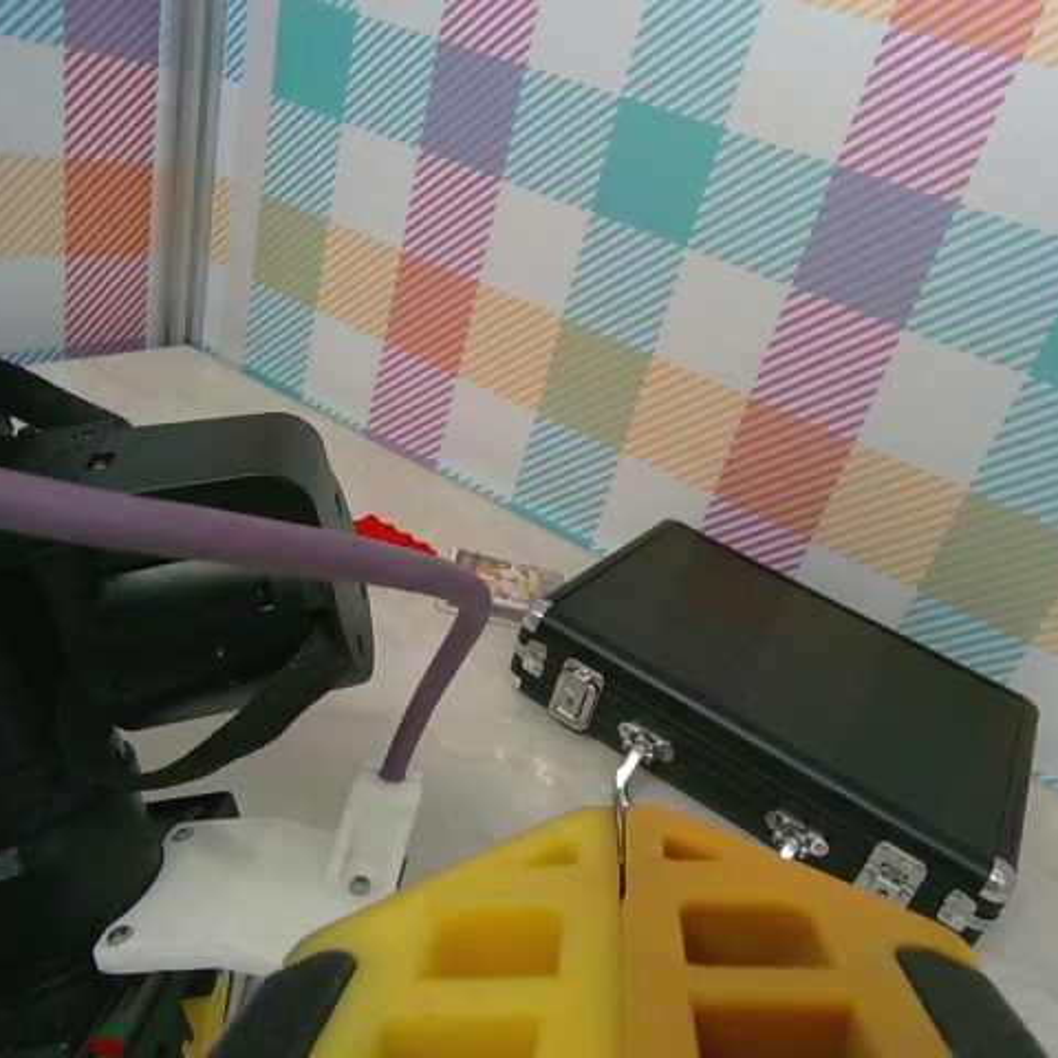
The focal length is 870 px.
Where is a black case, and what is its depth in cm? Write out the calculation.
Pixel: (845, 743)
Opposite edges: (551, 597), (1019, 834)
Size in the image = sqrt((1019 - 551)^2 + (834 - 597)^2) = 525 px
Real size: about 28.8 cm
Distance from the camera = focal length * real size / size in the image = 870 * 28.8 / 525 = 47.7 cm
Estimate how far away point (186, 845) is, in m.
0.247
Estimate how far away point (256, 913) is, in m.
0.225
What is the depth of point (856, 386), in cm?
63.9
